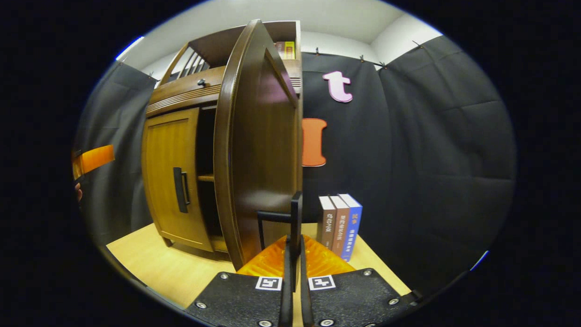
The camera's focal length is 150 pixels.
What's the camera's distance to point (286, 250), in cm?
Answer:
It's 10.5 centimetres away.
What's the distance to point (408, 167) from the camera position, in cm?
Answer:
Estimated at 72.4 centimetres.
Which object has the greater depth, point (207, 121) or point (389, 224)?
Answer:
Point (389, 224) is more distant.
